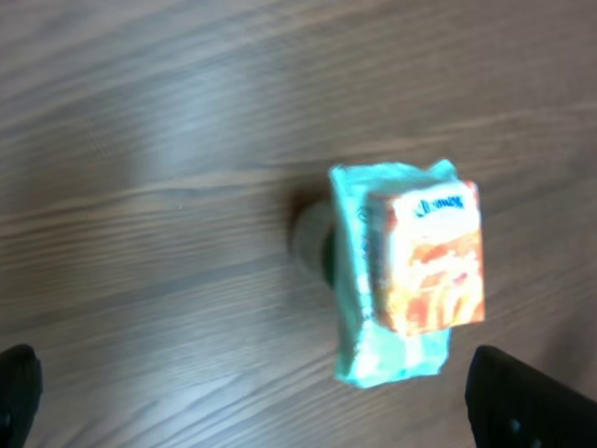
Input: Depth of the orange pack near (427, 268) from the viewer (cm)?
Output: About 20.3 cm from the camera.
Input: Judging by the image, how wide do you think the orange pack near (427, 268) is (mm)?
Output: 58 mm wide.
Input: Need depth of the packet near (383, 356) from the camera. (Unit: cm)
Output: It's about 22.6 cm away.
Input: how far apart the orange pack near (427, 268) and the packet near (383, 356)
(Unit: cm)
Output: Around 5.9 cm, point to point.
